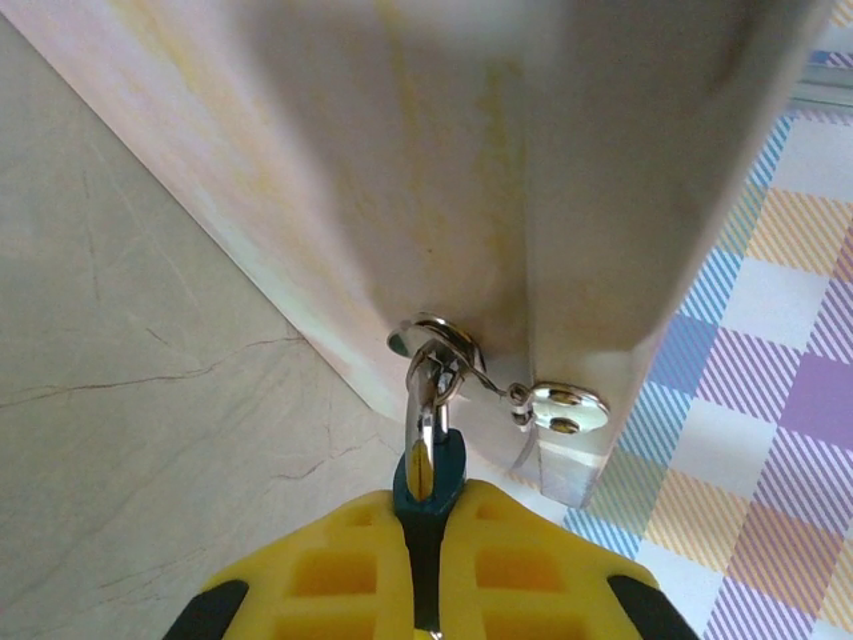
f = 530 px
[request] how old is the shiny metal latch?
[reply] can't tell from the photo
[request] How far away does the spot near (433,470) sit from the point where this was shot? Answer in a sentence.
[reply] I'd estimate 8.1 cm.
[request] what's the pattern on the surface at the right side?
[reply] It has a checkered pattern of coloured squares, some filled with diagonal stripes.
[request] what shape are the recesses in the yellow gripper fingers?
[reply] roughly rectangular
[request] Find: distance between gripper tips and the metal clasp plate near (564,403). Answer in a sentence.
[reply] It's 3.5 cm.
